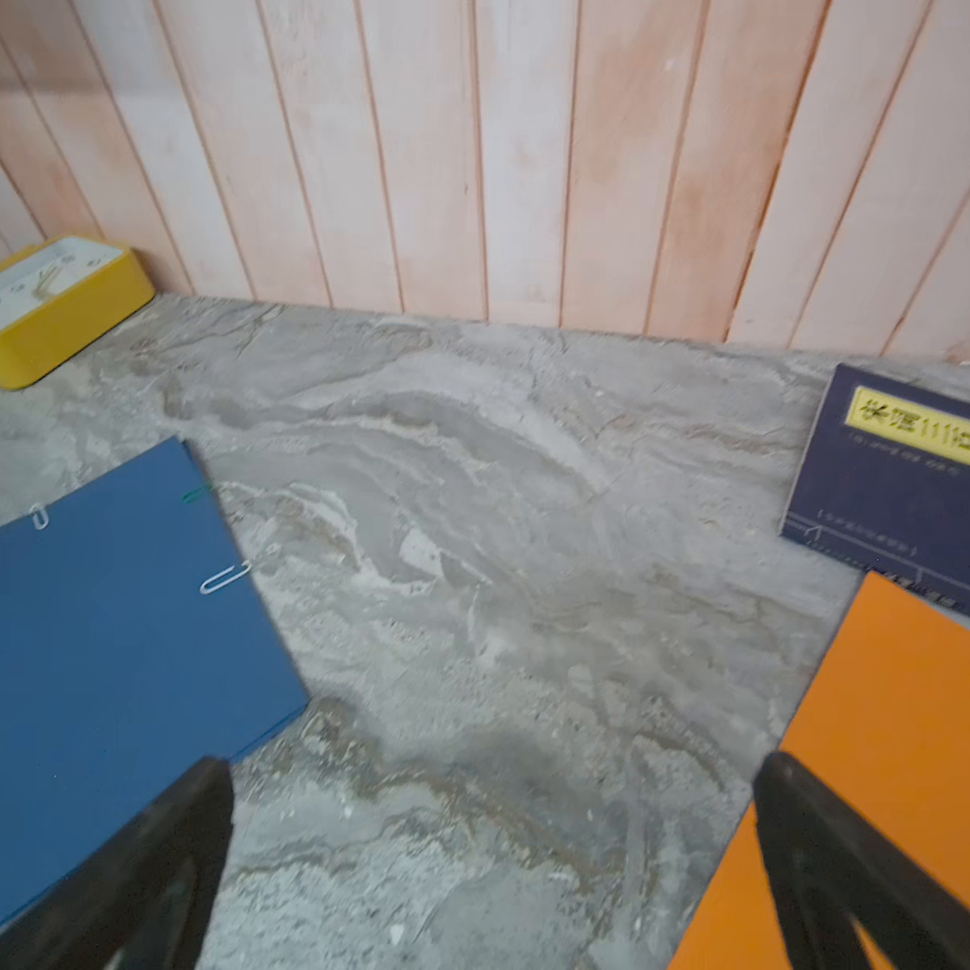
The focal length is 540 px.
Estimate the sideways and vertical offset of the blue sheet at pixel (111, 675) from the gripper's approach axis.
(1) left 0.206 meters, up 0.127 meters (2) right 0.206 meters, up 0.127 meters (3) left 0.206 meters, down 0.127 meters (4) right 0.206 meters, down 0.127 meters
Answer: (3) left 0.206 meters, down 0.127 meters
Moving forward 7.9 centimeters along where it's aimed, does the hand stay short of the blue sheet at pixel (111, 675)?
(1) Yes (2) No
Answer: (1) Yes
